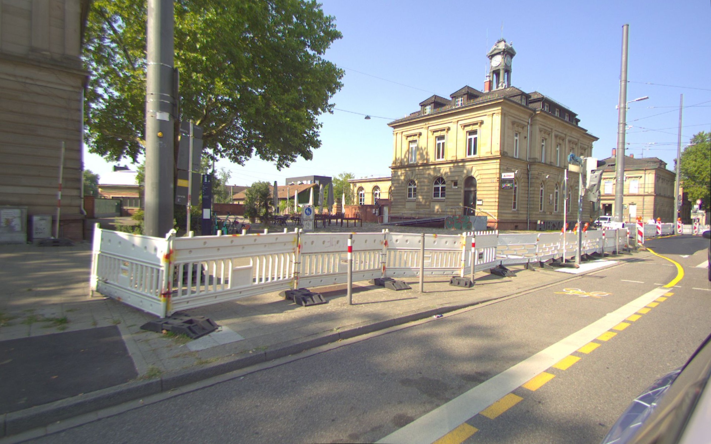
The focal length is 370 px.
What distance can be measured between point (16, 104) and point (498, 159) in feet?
94.0

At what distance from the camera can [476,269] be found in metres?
8.97

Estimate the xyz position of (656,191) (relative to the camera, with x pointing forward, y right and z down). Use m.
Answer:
(59.39, 49.43, -4.07)

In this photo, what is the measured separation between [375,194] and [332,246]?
43.0m

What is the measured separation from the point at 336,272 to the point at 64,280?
4.79 metres

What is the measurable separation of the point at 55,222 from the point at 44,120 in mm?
3060

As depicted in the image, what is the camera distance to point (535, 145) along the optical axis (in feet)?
107

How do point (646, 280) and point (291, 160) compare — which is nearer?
point (646, 280)

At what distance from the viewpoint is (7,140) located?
10.8 meters

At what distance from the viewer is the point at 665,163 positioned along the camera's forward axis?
63.9 metres

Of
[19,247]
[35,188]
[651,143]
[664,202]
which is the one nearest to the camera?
[19,247]

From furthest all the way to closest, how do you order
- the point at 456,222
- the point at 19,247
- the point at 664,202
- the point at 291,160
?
the point at 664,202, the point at 291,160, the point at 456,222, the point at 19,247

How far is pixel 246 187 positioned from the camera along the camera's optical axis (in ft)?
201

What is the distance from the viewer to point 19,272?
7.02m

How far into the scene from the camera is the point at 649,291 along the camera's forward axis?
7.69 m

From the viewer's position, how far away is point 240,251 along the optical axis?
527 centimetres

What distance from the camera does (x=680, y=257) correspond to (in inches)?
562

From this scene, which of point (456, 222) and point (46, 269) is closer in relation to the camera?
point (46, 269)

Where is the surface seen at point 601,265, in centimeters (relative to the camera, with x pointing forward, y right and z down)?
(1154, 788, 143)

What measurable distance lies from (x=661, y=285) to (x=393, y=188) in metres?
30.8

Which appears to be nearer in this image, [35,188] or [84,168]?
[35,188]

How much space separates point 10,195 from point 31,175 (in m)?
0.76

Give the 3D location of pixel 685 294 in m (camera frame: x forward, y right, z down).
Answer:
(7.31, 6.66, 1.48)
